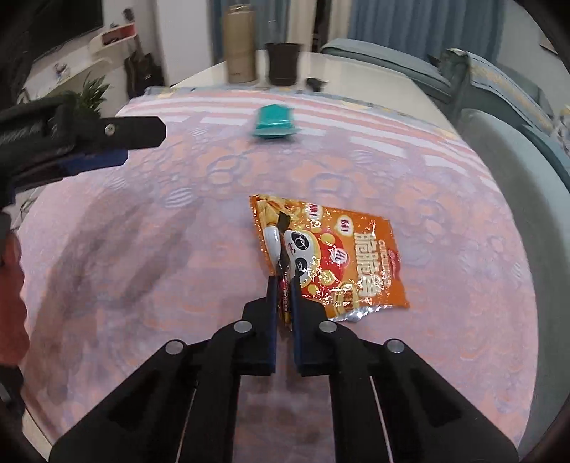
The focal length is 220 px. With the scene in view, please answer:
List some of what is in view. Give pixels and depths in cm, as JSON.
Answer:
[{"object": "pink patterned tablecloth", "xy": [142, 249], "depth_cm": 14.6}, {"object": "orange snack bag", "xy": [341, 263], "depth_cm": 13.4}, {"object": "small dark red wrapper", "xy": [285, 299], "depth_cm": 11.4}]

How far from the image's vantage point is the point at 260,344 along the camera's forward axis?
0.073 meters

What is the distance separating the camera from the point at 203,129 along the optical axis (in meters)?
0.251

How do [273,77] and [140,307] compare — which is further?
[273,77]

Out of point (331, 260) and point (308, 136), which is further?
point (308, 136)

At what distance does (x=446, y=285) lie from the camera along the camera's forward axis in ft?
0.433

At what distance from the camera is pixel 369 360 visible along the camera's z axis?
0.204ft

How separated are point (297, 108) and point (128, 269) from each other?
29.2cm

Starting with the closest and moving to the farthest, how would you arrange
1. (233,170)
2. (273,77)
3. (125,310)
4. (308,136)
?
1. (125,310)
2. (233,170)
3. (308,136)
4. (273,77)

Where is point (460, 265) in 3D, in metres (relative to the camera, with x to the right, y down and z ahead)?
(0.150, 0.029, 0.141)

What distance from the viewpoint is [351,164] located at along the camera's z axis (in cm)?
21.0

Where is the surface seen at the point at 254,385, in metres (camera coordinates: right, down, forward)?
(-0.016, 0.084, 0.099)

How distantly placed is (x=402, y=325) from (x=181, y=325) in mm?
140

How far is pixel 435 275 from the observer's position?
138 millimetres

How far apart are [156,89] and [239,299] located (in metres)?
0.533

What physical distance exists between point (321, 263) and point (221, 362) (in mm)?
87

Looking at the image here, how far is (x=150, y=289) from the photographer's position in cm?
12.8

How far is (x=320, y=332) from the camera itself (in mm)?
74
